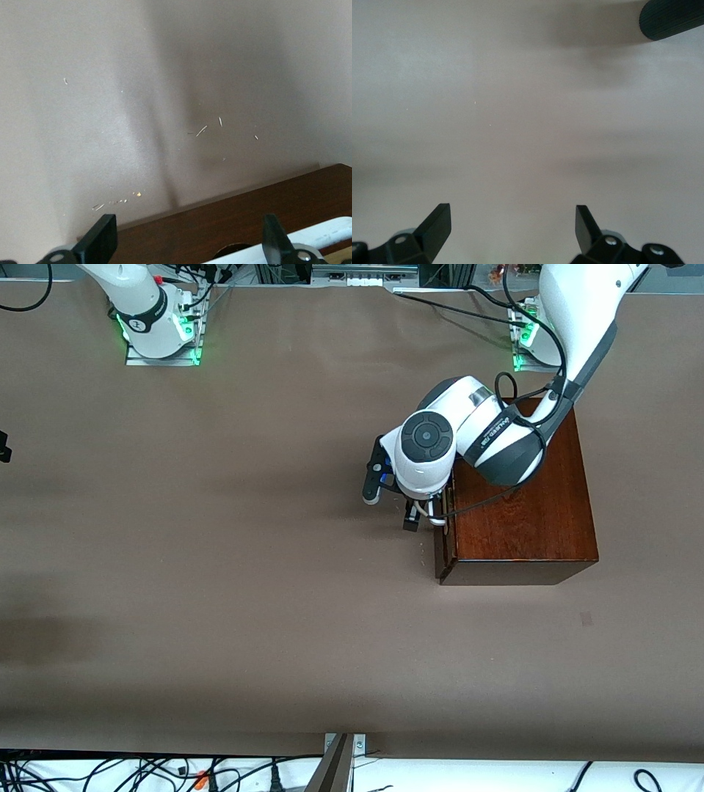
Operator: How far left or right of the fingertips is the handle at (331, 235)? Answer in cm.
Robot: 9 cm right
